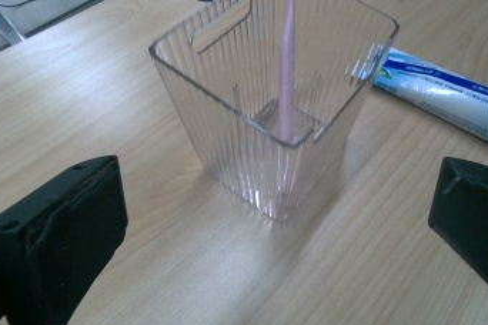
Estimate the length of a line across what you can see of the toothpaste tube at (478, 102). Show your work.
Real size ≈ 3.5 cm
Endpoints: (467, 129), (486, 87)
Size in the image = √((486 - 467)² + (129 - 87)²) = 46 px
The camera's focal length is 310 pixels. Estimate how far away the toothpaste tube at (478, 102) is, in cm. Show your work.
Depth = focal length × real size / size in the image = 310 × 3.5 / 46 = 23.6 cm
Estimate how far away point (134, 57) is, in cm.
32.3
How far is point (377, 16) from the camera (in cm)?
17.5
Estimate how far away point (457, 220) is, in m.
0.077
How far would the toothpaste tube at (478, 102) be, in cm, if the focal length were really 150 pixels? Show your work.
Depth = focal length × real size / size in the image = 150 × 3.5 / 46 = 11.4 cm
